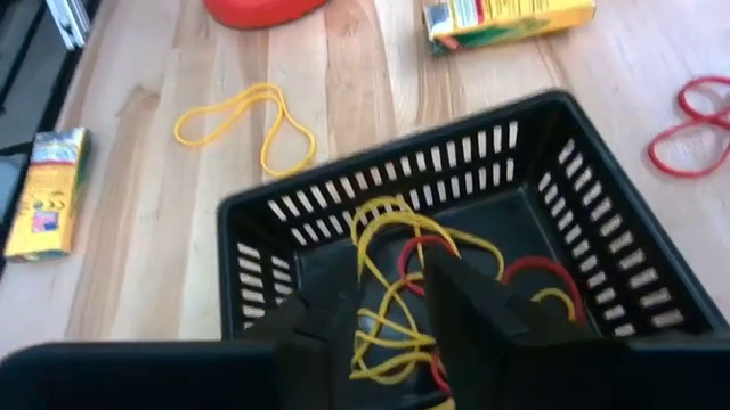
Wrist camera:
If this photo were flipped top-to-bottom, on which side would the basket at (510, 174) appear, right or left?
right
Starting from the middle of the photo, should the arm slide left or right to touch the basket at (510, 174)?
right
